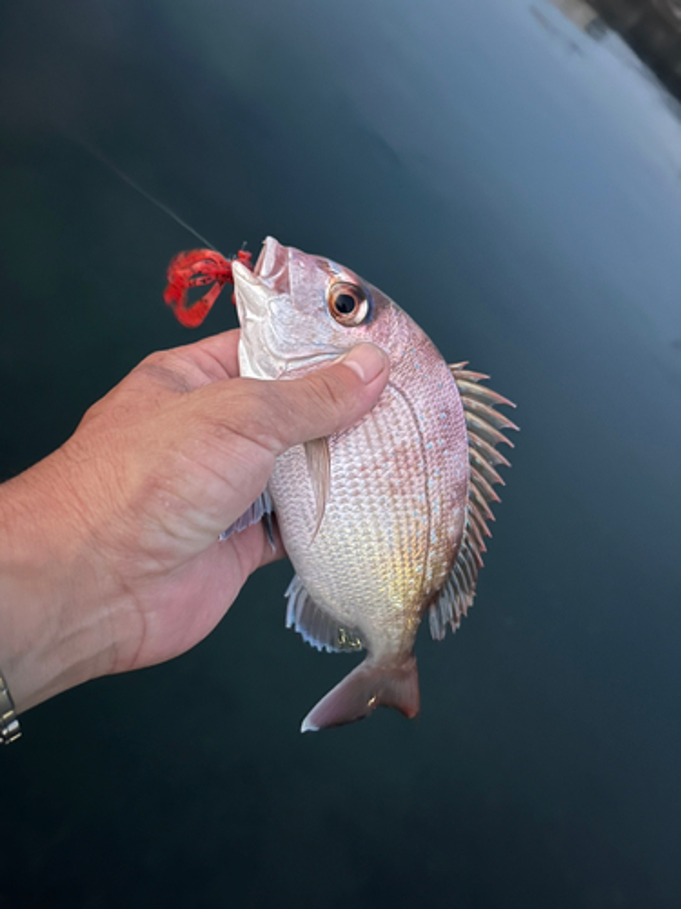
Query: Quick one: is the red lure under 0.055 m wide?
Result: yes
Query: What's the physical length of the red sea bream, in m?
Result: approx. 0.170 m
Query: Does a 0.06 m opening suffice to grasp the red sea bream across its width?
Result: no
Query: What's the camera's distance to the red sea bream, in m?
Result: approx. 0.233 m
